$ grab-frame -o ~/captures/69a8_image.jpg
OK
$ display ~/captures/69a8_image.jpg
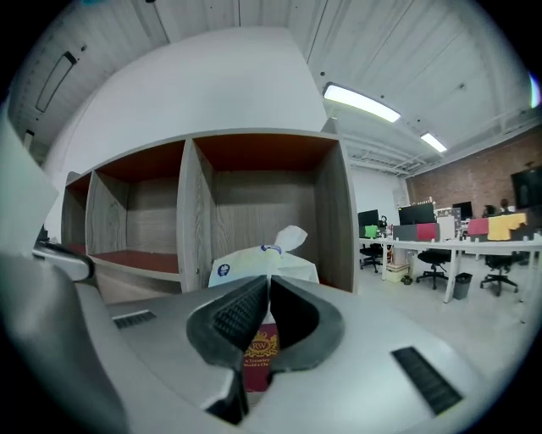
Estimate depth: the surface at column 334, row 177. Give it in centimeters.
21.9 centimeters
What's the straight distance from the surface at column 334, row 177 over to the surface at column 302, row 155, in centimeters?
7.6 centimeters
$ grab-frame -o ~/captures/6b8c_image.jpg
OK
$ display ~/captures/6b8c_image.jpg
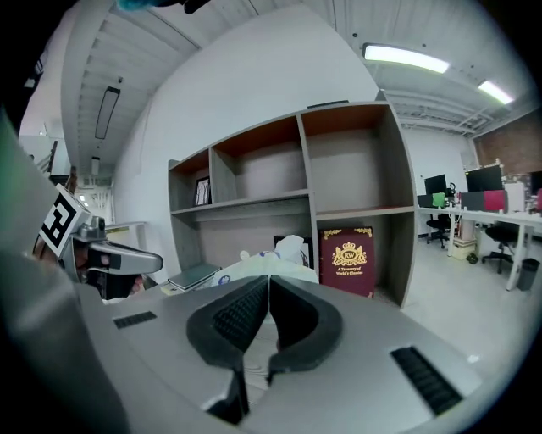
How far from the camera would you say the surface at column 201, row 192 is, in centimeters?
56.2 centimeters
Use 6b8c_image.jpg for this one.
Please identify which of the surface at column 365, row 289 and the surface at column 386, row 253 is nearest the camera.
the surface at column 365, row 289
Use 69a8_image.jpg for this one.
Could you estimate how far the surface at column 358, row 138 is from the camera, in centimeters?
202.4 centimeters
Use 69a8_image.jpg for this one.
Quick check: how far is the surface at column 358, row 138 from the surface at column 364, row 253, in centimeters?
247.1 centimeters
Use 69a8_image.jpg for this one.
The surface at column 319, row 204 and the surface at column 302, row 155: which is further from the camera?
the surface at column 319, row 204
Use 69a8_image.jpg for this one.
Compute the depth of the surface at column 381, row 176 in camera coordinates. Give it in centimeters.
313.3 centimeters
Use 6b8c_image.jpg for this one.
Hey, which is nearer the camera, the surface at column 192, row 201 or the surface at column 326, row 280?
the surface at column 326, row 280
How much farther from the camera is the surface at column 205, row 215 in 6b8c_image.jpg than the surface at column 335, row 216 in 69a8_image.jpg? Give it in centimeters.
36.1 centimeters
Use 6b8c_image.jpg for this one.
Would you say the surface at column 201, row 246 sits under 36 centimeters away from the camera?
no
